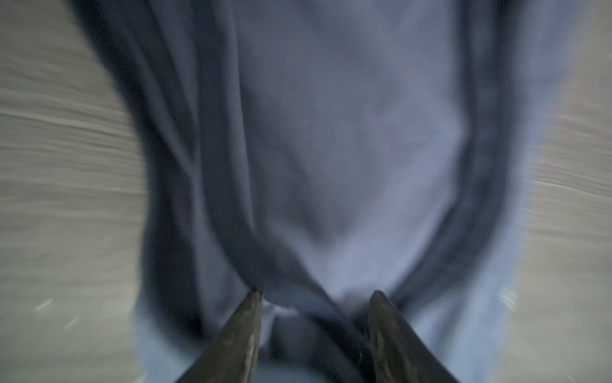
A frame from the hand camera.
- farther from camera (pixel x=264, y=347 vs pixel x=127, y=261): pixel x=264, y=347
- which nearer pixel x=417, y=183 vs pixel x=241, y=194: pixel x=241, y=194
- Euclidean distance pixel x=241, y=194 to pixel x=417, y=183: 0.098m
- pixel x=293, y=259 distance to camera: 0.117m
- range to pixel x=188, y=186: 0.097m
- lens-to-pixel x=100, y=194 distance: 0.090m
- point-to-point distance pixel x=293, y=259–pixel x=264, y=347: 0.049m
